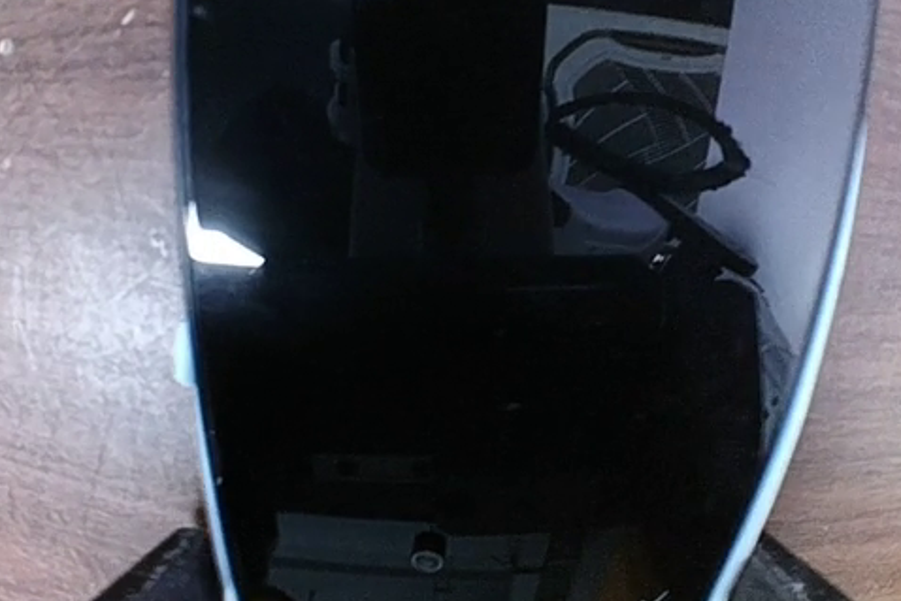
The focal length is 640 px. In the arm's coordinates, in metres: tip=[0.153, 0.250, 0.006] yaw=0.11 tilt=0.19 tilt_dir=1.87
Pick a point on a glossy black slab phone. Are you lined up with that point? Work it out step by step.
Glossy black slab phone: at (517, 202)
Going straight down, the gripper lands at: (464, 570)
Offset right in the image ≈ 0.008 m
Offset up in the image ≈ 0.060 m
Image right, in the arm's axes = (cos(yaw), sin(yaw)) = (cos(0.11), sin(0.11)) = (0.994, 0.110)
Image up, in the arm's axes = (-sin(yaw), cos(yaw)) = (-0.110, 0.994)
Move = offset right · image right + offset up · image up = 0.008 · (0.994, 0.110) + 0.060 · (-0.110, 0.994) = (0.001, 0.061) m
Target = tip + move = (0.153, 0.250) + (0.001, 0.061) = (0.154, 0.311) m
Length of the move = √(0.001² + 0.061²) = 0.061 m
Lined up (within 0.02 m)? 0.061 ≥ 0.02, so no
